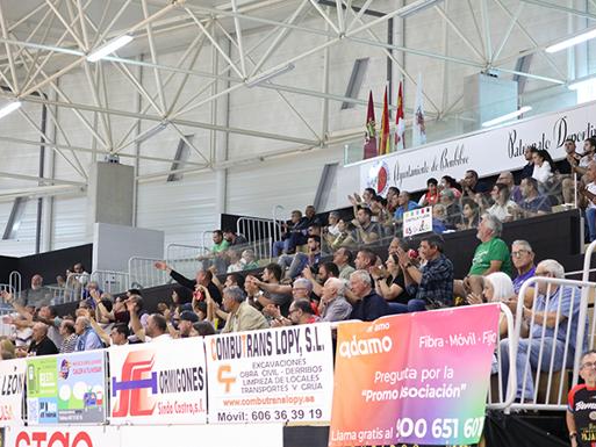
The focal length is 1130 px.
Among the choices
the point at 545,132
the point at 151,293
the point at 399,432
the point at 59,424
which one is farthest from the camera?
the point at 151,293

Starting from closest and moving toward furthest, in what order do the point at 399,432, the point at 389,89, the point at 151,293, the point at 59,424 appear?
the point at 399,432 < the point at 59,424 < the point at 151,293 < the point at 389,89

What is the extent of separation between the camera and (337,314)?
30.1ft

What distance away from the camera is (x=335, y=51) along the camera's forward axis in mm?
29182

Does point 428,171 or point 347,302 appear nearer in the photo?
point 347,302

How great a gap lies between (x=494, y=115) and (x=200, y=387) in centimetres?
1061

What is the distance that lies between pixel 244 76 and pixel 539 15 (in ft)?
22.0

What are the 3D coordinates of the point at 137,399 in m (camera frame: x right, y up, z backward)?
(-1.49, -1.64, -10.53)

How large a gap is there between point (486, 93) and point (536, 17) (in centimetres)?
294

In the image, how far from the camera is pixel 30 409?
12074 millimetres

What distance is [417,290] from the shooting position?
35.7 feet

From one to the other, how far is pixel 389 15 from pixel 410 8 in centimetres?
68

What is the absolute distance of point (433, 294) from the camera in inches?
404

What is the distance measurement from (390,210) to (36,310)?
7990mm

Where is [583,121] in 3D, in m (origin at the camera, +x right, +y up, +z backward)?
(4.19, 1.50, -16.60)

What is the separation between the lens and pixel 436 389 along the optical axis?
23.6 feet

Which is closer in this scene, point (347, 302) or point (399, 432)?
point (399, 432)

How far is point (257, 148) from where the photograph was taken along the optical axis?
102 ft

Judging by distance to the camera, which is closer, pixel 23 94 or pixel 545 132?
pixel 545 132

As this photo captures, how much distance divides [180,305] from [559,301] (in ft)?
33.1

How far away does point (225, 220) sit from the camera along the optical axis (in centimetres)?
2650

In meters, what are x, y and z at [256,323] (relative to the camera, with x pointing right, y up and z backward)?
(-0.39, -0.92, -10.46)

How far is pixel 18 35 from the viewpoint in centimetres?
3030
